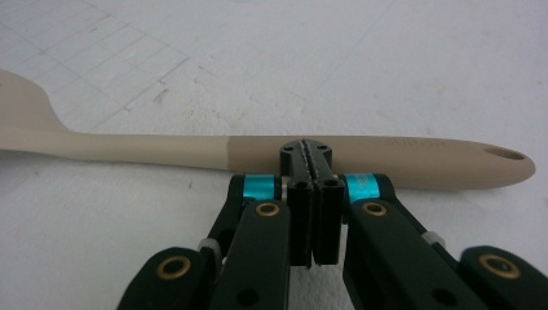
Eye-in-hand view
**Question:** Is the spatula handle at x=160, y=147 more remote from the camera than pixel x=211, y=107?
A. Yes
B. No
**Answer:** B.

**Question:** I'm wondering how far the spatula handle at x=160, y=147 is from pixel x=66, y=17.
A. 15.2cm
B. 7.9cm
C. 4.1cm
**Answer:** A.

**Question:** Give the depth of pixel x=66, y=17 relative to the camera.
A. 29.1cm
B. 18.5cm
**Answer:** B.

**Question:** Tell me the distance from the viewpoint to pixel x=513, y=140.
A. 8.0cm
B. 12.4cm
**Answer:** B.

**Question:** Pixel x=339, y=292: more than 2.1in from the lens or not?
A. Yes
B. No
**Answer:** A.

